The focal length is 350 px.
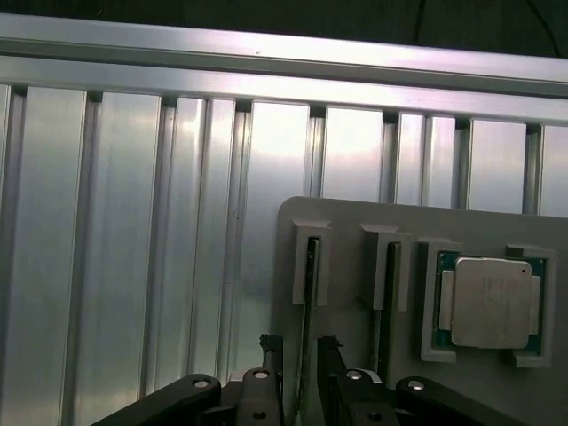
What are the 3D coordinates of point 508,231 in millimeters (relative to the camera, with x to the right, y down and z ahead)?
(118, 7, 182)

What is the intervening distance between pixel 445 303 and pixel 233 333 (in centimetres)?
10.6

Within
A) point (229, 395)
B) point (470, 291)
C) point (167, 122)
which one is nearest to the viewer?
point (229, 395)

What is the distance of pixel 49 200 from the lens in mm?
181

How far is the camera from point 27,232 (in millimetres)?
180

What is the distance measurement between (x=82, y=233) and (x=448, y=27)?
123.0 centimetres

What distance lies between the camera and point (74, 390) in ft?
0.59

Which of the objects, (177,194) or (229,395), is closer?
(229,395)

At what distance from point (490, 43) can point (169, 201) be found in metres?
1.25

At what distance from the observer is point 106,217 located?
7.15 inches

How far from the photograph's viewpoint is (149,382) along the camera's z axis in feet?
0.59

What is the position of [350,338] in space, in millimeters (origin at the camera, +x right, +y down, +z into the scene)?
(34, 61, 176)

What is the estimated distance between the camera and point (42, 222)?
180mm

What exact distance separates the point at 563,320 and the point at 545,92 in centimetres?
12.5

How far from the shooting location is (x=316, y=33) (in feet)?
3.44

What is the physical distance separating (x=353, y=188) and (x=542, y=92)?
12.2 centimetres

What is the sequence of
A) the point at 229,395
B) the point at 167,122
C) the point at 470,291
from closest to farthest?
the point at 229,395 → the point at 470,291 → the point at 167,122

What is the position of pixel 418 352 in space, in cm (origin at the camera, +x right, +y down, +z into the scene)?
(6.7, 6.7, 17.1)

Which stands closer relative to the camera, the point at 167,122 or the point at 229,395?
the point at 229,395

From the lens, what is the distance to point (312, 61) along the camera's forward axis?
18.9 cm

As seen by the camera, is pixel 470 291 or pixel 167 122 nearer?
pixel 470 291

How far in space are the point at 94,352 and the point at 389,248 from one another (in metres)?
0.16

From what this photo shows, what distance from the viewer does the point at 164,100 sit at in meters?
0.19
